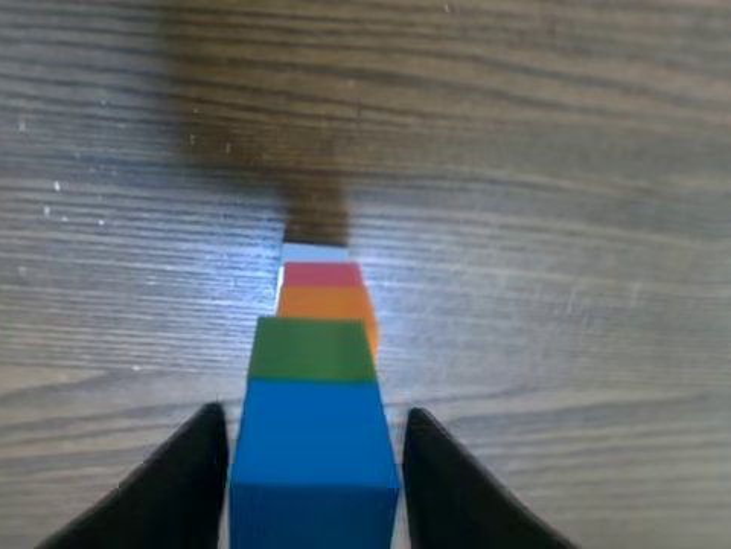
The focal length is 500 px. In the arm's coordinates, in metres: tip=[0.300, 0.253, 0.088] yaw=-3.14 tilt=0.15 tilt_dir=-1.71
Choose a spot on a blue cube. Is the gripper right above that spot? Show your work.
Blue cube: at (314, 435)
Going straight down, the gripper lands at: (312, 433)
Offset right in the image: about 0.000 m
Offset up in the image: about 0.011 m
Image right, in the arm's axes = (cos(yaw), sin(yaw)) = (cos(-3.14), sin(-3.14)) = (-1.000, -0.002)
Image up, in the arm's axes = (-sin(yaw), cos(yaw)) = (0.002, -1.000)
Move = offset right * image right + offset up * image up = 0.000 * (-1.000, -0.002) + 0.011 * (0.002, -1.000) = (0.000, -0.011) m
Goal = tip + move = (0.300, 0.253) + (0.000, -0.011) = (0.300, 0.242) m
Distance to move = sqrt(0.000^2 + (-0.011)^2) = 0.011 m
Lined up (within 0.02 m)? 0.011 < 0.02, so yes
